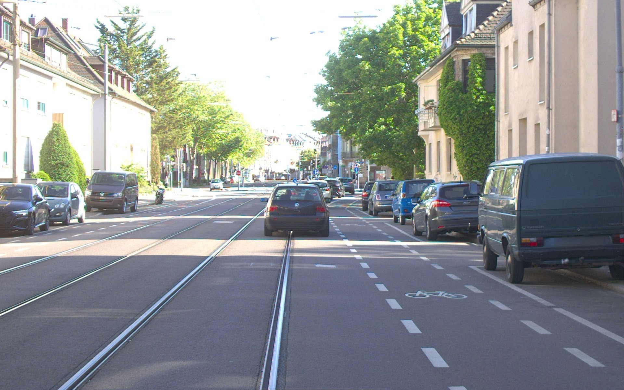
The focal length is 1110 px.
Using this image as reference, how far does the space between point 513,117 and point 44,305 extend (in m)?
25.7

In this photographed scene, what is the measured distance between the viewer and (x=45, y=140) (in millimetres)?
56734

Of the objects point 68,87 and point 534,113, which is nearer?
point 534,113

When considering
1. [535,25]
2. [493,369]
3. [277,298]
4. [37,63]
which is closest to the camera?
[493,369]

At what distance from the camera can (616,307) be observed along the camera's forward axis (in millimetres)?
14064

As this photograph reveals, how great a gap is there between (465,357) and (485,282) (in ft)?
25.3

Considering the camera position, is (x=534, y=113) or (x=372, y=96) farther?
(x=372, y=96)

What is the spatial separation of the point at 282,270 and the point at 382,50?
47.4m

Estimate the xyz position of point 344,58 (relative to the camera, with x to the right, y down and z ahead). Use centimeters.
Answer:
(211, -795, 6702)

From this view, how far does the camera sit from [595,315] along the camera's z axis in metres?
13.2

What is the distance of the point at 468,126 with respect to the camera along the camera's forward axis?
149 feet

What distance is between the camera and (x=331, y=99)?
217ft

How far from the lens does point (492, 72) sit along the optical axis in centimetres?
4515

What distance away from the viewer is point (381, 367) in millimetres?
9168

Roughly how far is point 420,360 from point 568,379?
1343mm

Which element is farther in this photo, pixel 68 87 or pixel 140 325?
pixel 68 87

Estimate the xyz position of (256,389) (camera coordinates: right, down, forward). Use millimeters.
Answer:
(-398, 1464, 8262)

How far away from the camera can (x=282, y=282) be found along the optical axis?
16732mm

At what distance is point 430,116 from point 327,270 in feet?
137

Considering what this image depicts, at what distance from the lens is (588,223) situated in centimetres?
1570

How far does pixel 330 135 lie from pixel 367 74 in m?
5.73

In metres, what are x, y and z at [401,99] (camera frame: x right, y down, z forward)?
(5.14, -5.08, 62.50)

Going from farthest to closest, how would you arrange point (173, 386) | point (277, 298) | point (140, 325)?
1. point (277, 298)
2. point (140, 325)
3. point (173, 386)
